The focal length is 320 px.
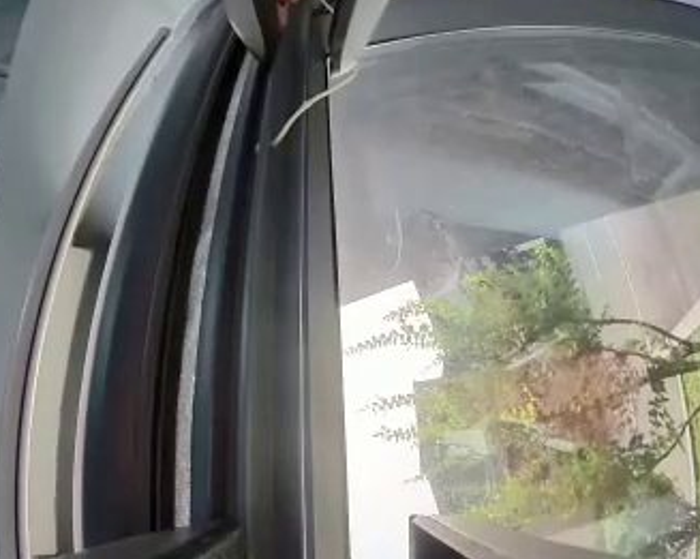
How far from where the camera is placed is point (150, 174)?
17.7 centimetres

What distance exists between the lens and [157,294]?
14.5 centimetres

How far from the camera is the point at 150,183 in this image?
174 mm

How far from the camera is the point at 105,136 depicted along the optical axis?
0.260 metres

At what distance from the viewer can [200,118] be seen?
0.208 metres

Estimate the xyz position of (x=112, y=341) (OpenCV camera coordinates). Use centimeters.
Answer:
(-10.9, 2.4, 12.7)

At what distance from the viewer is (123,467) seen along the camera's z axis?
10.4 centimetres

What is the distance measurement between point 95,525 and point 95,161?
0.282m

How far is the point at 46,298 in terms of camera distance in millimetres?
182

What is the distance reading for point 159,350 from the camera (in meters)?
0.140

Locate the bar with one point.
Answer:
(283,348)

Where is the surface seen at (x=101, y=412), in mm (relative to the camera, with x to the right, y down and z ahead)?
(-109, 52, 112)
